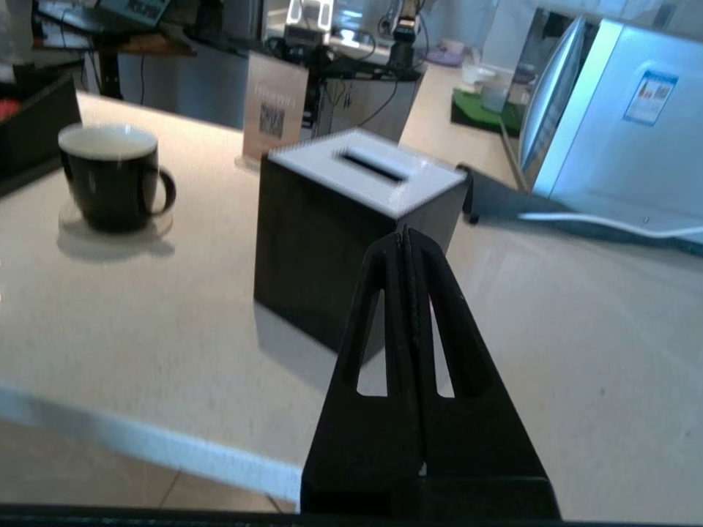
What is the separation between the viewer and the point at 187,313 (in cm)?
43.6

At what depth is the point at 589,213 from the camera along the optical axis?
2.392 ft

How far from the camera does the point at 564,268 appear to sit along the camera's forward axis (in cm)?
62.2

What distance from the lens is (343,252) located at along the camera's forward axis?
0.365 meters

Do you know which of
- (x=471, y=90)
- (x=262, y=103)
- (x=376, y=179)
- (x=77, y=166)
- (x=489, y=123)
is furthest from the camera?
(x=471, y=90)

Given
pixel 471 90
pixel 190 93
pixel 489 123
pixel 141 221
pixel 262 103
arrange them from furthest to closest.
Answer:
pixel 190 93
pixel 471 90
pixel 489 123
pixel 262 103
pixel 141 221

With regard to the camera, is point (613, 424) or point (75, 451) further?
point (75, 451)

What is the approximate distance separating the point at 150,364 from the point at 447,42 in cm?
196.3

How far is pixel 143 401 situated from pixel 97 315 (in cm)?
10.9

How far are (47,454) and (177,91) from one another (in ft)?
4.591

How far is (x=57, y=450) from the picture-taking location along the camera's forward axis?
117.3 centimetres

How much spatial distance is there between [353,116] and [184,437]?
1600 mm

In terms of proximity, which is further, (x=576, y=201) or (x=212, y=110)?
(x=212, y=110)

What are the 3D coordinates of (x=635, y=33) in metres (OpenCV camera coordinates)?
(0.367, -0.297, 0.591)

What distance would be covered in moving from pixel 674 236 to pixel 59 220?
845 millimetres

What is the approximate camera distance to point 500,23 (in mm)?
1660

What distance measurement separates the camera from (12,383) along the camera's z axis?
0.348 m

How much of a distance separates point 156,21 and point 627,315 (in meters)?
1.599

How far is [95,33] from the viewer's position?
1.375m

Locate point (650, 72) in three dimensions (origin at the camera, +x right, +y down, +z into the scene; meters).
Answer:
(0.400, -0.255, 0.612)

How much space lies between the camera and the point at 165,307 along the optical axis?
437mm

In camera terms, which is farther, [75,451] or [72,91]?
[75,451]

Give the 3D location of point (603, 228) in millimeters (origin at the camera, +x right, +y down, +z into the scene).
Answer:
(384, -54, 705)
